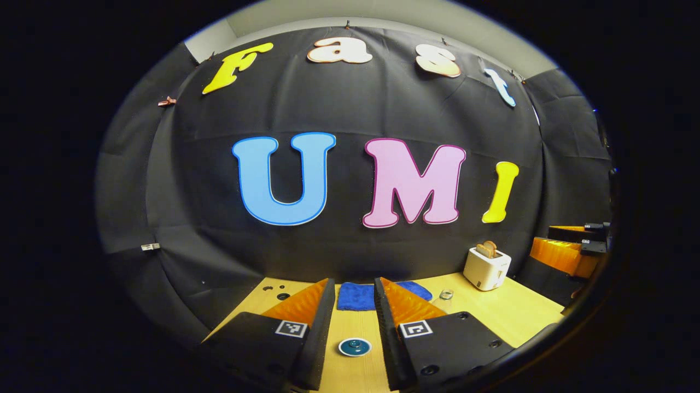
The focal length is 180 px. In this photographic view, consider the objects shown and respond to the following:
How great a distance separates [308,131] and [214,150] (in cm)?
34.5

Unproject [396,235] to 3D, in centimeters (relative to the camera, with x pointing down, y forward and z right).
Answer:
(14.3, 56.0, 15.6)

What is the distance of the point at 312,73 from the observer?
0.433 m

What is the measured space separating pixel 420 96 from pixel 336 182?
17.50 inches

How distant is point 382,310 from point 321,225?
0.468m

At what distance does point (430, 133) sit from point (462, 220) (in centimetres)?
37.5

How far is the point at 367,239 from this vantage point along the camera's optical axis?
0.561 metres

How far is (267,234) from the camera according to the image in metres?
0.538

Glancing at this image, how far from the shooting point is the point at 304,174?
48.7 cm

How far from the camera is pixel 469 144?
0.481 metres

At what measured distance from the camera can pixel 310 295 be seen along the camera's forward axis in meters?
0.106

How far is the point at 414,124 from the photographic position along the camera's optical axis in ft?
1.550

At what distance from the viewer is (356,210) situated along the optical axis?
532 mm

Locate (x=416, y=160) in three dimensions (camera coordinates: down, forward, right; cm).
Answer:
(-13.1, 49.0, 20.4)

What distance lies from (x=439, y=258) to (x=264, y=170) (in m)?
0.741

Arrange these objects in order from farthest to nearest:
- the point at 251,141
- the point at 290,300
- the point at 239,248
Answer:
the point at 239,248, the point at 251,141, the point at 290,300

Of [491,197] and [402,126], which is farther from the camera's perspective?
[491,197]

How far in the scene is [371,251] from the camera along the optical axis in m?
0.577

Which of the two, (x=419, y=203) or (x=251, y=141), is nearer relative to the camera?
(x=251, y=141)

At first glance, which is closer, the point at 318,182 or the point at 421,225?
the point at 318,182

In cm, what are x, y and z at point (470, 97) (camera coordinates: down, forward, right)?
(-45.0, 43.8, 47.2)

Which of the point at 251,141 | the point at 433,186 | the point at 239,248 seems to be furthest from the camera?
the point at 239,248

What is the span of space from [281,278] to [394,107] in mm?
860
